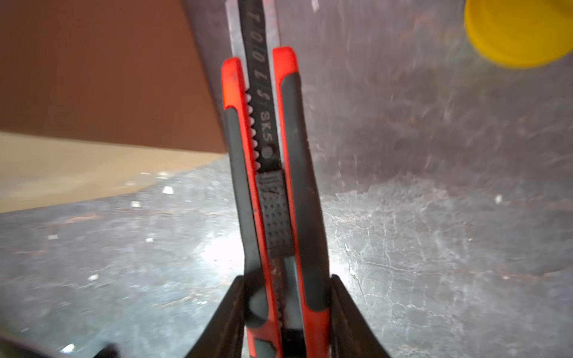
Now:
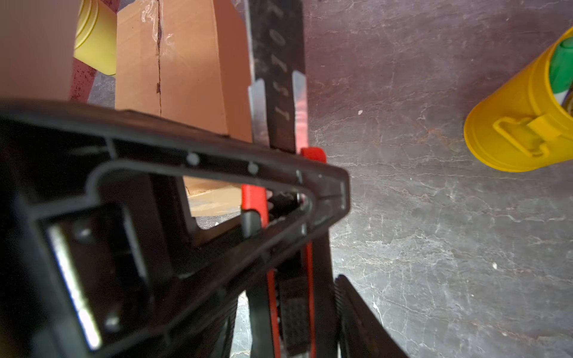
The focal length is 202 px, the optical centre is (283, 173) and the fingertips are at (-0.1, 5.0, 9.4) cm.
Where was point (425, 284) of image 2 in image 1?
[412, 236]
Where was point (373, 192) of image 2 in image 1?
[342, 126]
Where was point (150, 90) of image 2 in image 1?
out of view
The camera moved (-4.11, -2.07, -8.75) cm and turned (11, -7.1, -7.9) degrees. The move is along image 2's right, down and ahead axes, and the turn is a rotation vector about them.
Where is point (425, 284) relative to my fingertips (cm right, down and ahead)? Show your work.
Same point in image 1: (412, 236)
Lens distortion: small, but non-square pixels can throw off triangulation
Depth ≈ 24.4 cm
Right of the camera ≈ 17.2 cm
Down from the camera ≈ 12.6 cm
From the fingertips = (right, down, depth) - fingertips = (17.2, 12.6, 24.4) - (-0.1, 5.0, 9.4) = (17.3, 7.6, 15.0) cm
If I closed now, would that point be between the fingertips? no
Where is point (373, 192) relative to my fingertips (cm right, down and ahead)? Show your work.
Same point in image 1: (342, 126)
Lens distortion: small, but non-square pixels can throw off triangulation
Depth ≈ 27.7 cm
Right of the camera ≈ 12.5 cm
Down from the camera ≈ 2.4 cm
From the fingertips = (right, down, depth) - fingertips = (12.5, 2.4, 27.7) - (-0.1, 5.0, 9.4) = (12.6, -2.6, 18.3) cm
If I closed now, would that point be between the fingertips? no
